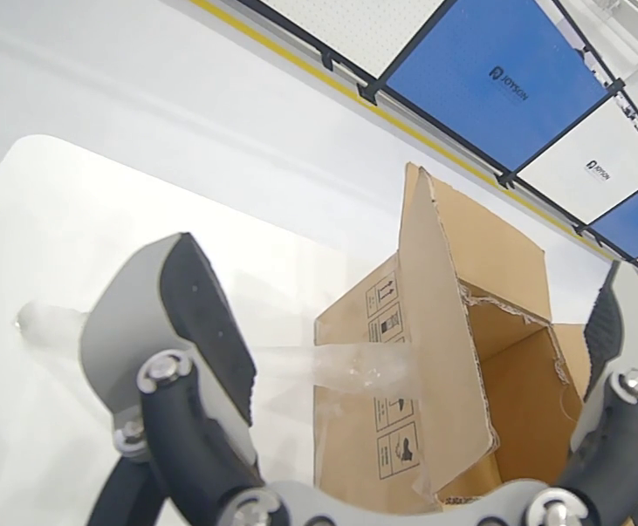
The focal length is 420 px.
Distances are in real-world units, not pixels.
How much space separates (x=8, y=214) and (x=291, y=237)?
30.0 cm

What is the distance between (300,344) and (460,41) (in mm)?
2354

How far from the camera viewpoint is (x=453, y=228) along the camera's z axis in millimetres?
481

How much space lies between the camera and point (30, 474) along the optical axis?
325mm

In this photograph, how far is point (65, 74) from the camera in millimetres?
1339

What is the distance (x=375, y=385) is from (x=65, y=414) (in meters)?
0.25

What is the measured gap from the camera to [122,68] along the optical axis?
1489 millimetres

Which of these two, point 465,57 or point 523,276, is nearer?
point 523,276

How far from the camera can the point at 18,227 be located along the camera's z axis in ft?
1.35

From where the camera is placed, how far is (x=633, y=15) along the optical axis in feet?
15.51

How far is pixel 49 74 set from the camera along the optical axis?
1.31 meters

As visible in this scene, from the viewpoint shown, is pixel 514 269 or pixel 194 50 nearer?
pixel 514 269

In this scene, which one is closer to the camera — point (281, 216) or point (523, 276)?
point (523, 276)

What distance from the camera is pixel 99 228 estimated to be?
452 mm

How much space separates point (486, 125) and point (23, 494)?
2.97 meters

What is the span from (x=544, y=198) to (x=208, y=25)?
9.444ft

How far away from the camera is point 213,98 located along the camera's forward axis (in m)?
1.68

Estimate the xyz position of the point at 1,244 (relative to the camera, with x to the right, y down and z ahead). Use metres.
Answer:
(-0.264, -0.016, 0.397)

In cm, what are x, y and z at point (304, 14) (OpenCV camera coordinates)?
(-8.7, -128.2, 212.9)

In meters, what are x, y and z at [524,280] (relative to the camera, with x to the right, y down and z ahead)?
(0.286, 0.026, 0.545)

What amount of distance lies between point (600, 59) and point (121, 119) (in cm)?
273.6

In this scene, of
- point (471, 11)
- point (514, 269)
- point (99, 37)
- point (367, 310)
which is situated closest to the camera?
point (367, 310)

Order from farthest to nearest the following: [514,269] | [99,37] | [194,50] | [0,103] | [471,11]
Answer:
[471,11] > [194,50] > [99,37] > [0,103] > [514,269]
